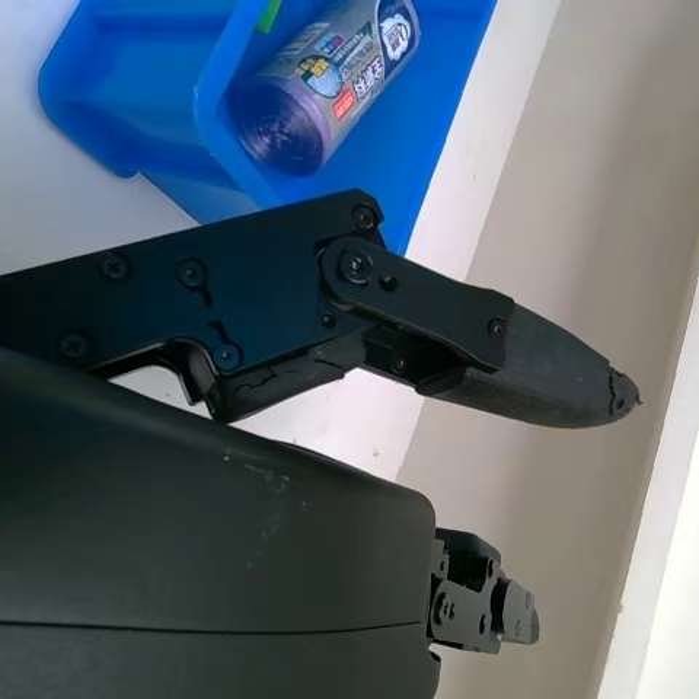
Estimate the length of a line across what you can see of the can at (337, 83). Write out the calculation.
Physical size ≈ 4.5 cm
Opposite edges: (293, 39), (365, 111)
Apparent size = sqrt((365 - 293)^2 + (111 - 39)^2) = 102 px
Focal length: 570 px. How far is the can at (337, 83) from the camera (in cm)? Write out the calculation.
Depth = focal length * physical size / apparent size = 570 * 4.5 / 102 = 25.1 cm
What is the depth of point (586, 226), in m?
0.692
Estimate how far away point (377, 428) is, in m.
0.523
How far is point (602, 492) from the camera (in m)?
0.637
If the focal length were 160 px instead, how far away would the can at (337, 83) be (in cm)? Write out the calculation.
Depth = focal length * physical size / apparent size = 160 * 4.5 / 102 = 7.1 cm
